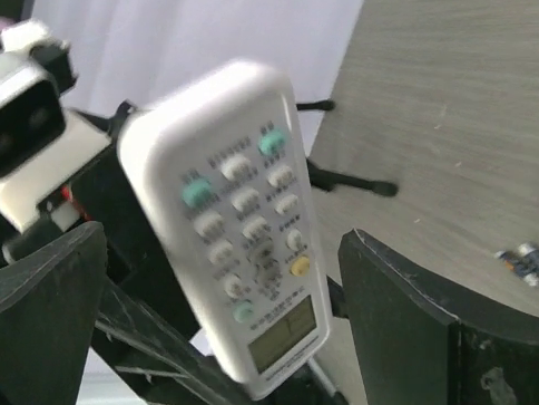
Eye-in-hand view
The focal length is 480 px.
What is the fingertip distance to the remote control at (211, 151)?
3.0cm.
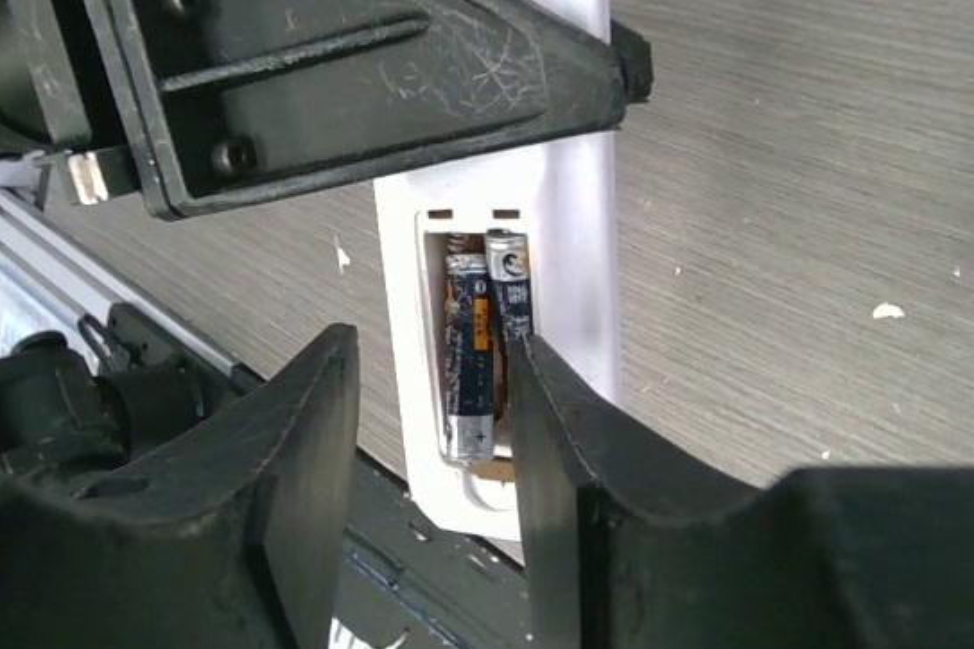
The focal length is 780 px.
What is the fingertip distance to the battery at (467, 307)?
1.1cm.
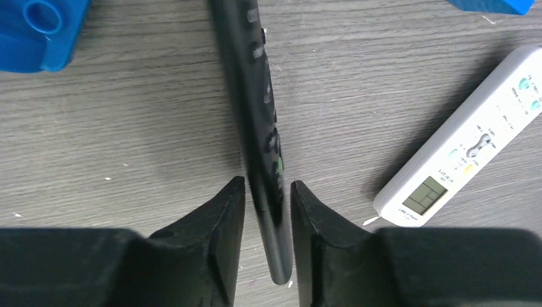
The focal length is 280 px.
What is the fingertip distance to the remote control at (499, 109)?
14.8cm.
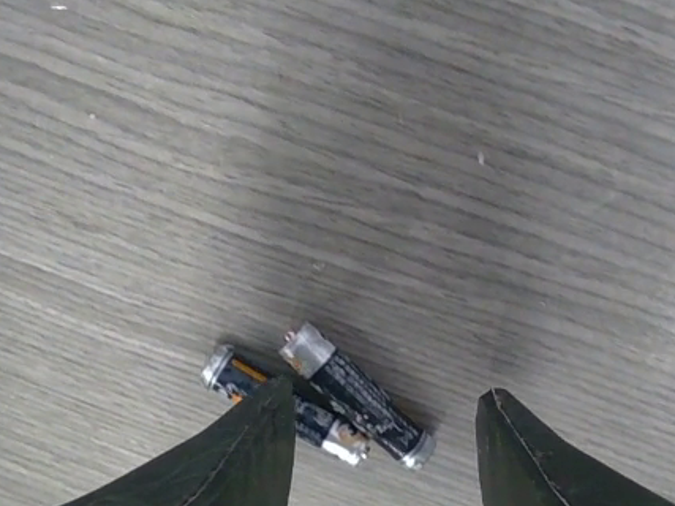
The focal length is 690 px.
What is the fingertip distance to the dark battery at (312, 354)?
1.9cm.
